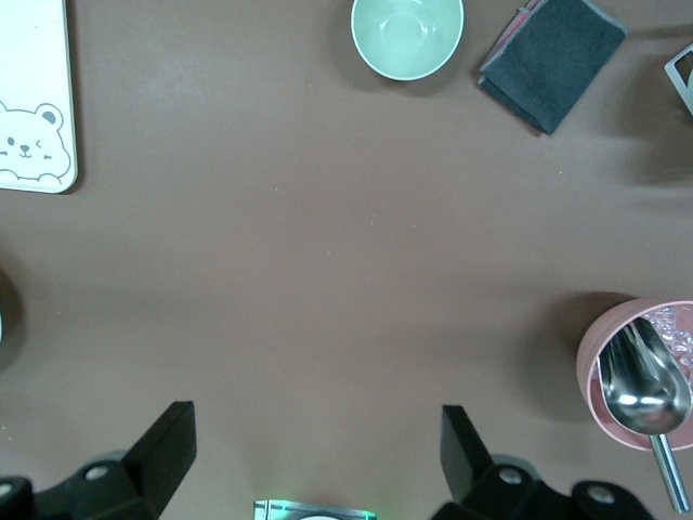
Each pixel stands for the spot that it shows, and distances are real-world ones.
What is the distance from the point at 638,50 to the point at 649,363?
14.79 inches

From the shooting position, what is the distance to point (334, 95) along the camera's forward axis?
20.07 inches

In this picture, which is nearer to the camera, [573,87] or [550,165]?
[573,87]

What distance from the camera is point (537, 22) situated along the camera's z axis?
468 millimetres

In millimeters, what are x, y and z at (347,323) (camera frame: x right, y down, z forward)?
(-3, 85, 577)

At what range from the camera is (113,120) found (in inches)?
20.69

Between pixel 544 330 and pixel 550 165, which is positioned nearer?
pixel 550 165

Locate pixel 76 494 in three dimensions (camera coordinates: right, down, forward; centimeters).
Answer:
(-6.4, 5.5, 9.8)

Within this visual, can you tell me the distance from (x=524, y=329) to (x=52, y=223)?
65.6cm

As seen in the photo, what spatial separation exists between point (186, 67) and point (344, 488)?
0.628 metres

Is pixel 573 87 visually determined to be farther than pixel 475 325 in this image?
No

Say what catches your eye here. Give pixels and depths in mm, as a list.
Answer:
- metal scoop (644,392): 512 mm

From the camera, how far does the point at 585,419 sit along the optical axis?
596mm

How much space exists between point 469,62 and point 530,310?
326mm

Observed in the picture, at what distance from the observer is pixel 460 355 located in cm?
58.2

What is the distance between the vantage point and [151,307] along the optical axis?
58.2 cm

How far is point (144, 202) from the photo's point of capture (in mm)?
548

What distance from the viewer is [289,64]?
503 millimetres
